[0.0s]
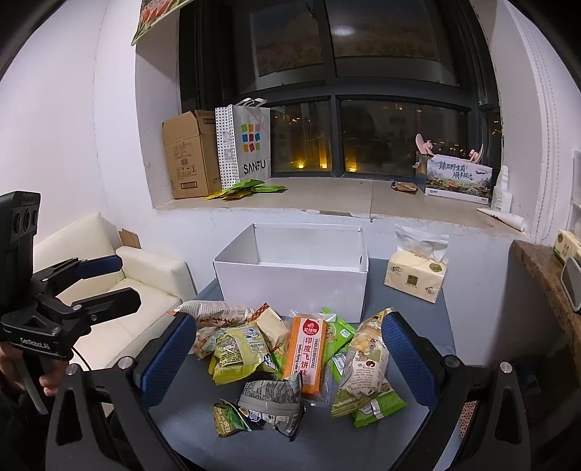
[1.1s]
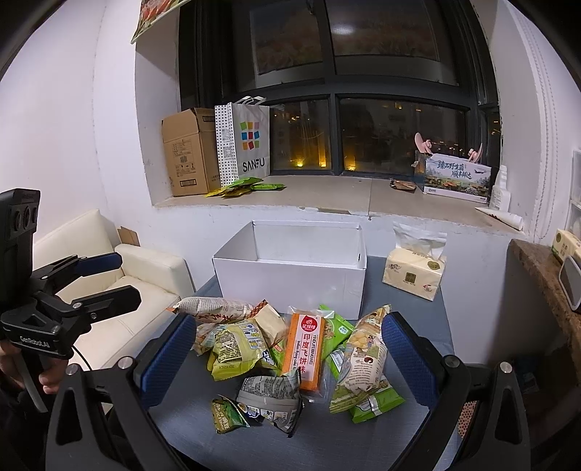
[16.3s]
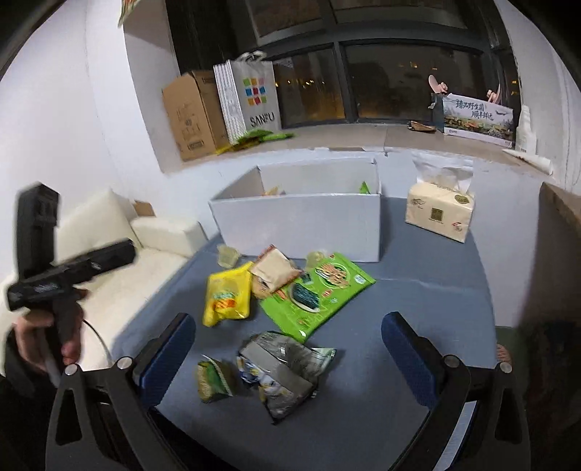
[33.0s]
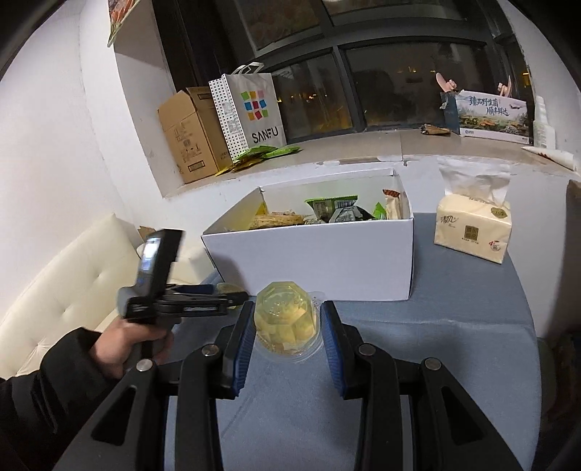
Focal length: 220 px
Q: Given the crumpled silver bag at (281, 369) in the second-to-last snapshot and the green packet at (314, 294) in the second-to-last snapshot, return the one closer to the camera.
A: Going with the crumpled silver bag.
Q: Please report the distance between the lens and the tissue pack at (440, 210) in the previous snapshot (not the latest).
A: About 32.4cm from the camera.
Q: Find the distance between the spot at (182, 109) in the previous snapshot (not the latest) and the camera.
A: About 74.3cm from the camera.
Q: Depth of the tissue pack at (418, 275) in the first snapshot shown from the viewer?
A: About 40.5cm from the camera.
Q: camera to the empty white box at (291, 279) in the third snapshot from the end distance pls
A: About 38.6cm.
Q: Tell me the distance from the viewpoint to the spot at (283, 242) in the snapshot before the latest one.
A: That's 37.1cm.
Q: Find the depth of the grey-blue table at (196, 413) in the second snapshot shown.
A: Looks like 24.4cm.
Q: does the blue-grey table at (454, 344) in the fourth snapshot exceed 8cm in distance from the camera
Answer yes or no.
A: yes
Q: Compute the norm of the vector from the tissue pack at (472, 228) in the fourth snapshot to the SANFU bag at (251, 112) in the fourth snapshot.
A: Around 88.3cm, point to point.
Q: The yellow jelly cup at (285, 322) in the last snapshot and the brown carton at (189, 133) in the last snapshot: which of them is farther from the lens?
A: The brown carton is further away.
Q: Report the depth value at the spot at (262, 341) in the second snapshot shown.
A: The spot at (262, 341) in the second snapshot shown sits about 31.1cm away.
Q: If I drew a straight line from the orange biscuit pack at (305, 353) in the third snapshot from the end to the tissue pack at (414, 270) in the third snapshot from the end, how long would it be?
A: approx 28.4cm
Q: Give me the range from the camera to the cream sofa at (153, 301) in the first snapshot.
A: Around 89.0cm.
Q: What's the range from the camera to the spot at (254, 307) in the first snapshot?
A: It's 44.0cm away.
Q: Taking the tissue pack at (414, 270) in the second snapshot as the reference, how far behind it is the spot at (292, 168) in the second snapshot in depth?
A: Looks like 74.0cm.
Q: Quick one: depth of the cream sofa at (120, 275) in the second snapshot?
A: Somewhere near 108.8cm.
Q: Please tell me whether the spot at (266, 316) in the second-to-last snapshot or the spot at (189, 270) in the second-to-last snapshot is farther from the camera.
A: I'd go with the spot at (189, 270) in the second-to-last snapshot.
